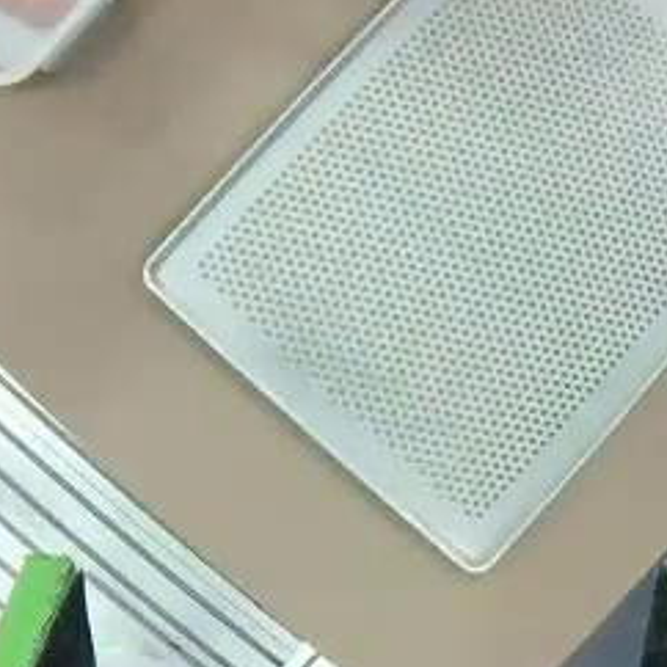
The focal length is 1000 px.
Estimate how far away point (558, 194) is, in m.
0.671
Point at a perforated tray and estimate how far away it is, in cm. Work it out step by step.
Pixel: (478, 238)
Endpoints: (334, 63), (664, 368)
Span in the image = sqrt((664 - 334)**2 + (368 - 63)**2) = 449 px
True span ~ 30.8 cm
Depth = focal length * true span / span in the image = 1000 * 30.8 / 449 = 68.6 cm
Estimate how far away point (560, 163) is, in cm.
67.1
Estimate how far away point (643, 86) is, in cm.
67.5
